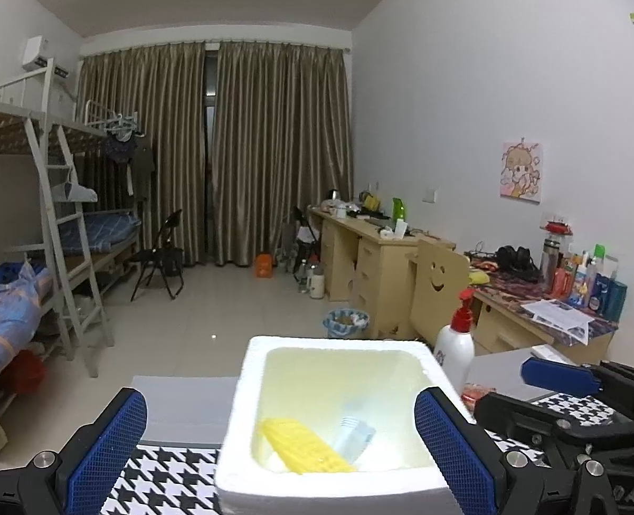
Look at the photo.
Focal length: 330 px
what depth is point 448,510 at roughly 15.4 cm
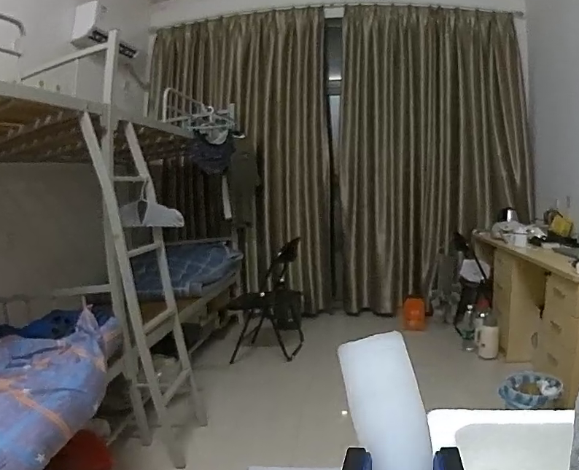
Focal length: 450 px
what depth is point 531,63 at roughly 340.0 cm
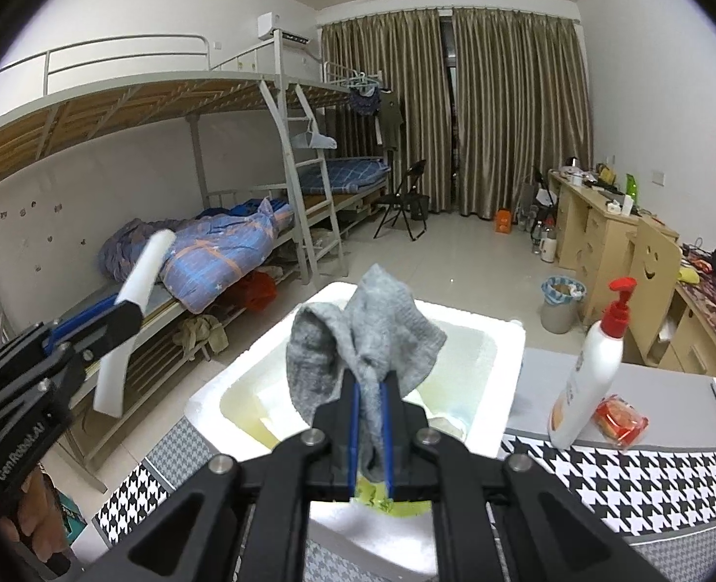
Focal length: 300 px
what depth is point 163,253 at roughly 14.3 cm
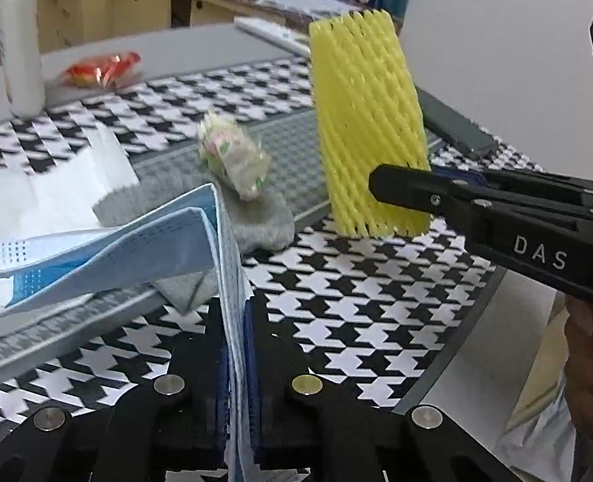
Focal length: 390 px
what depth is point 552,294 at roughly 27.0 cm
